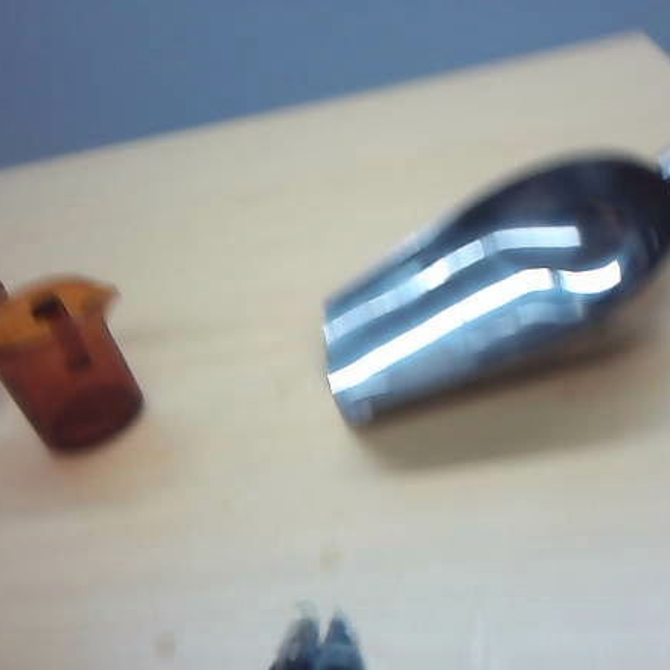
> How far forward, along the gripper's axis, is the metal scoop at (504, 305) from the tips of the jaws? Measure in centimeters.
21.7 centimeters more.
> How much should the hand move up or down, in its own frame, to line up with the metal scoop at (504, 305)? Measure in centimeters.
Move 5.8 centimeters down.
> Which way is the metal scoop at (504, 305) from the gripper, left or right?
Should be right.
